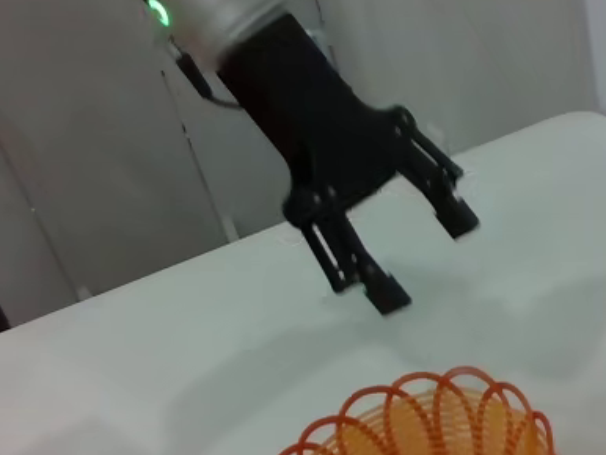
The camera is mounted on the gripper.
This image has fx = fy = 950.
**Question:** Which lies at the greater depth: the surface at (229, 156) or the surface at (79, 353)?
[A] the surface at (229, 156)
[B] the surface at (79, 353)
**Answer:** A

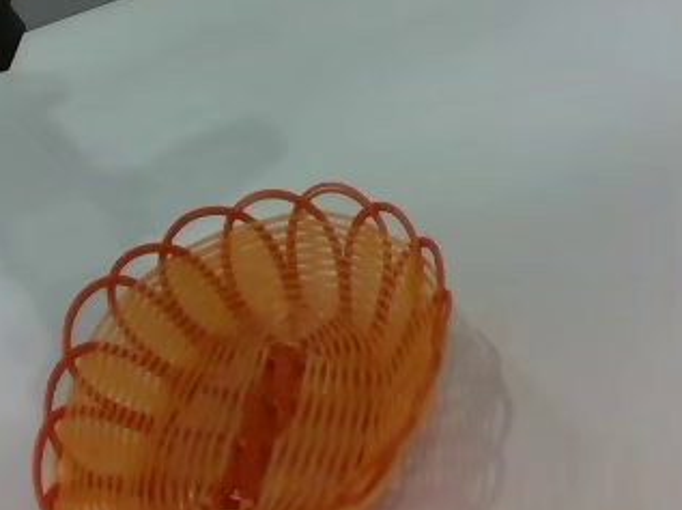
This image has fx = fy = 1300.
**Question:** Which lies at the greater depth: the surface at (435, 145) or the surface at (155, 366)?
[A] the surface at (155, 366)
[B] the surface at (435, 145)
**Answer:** B

